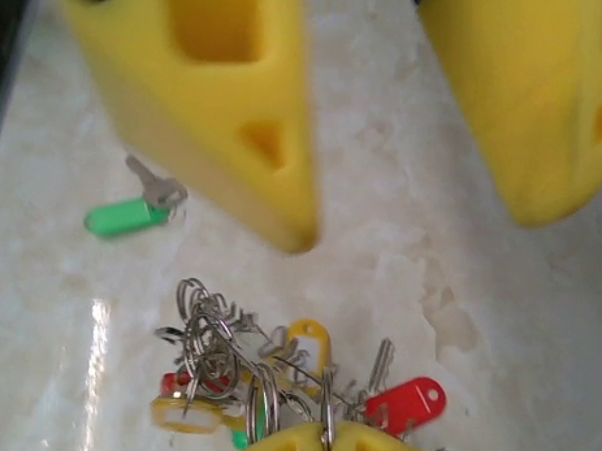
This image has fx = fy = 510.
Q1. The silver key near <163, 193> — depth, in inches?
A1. 12.6 inches.

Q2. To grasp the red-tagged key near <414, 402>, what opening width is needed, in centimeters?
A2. 2.2 centimeters.

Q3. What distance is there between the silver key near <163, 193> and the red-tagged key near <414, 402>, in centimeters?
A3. 19.6 centimeters.

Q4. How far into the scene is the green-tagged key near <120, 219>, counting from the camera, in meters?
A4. 0.303 meters.

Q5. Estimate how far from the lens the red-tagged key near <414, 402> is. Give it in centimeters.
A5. 26.1 centimeters.

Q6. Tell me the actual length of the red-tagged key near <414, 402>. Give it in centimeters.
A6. 4.0 centimeters.

